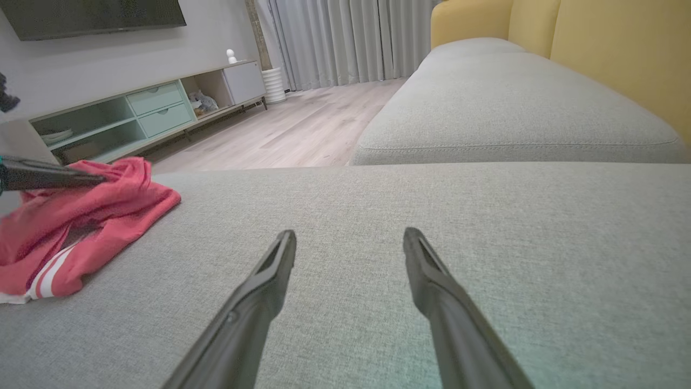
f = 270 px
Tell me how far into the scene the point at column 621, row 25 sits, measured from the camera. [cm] About 59.6 cm.
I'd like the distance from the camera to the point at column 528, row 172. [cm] About 27.2 cm.
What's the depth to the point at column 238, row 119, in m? About 2.708 m.
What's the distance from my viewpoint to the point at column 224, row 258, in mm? About 216 mm.
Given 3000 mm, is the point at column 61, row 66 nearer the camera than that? Yes.
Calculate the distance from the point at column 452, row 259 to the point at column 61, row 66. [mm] About 2506 mm.
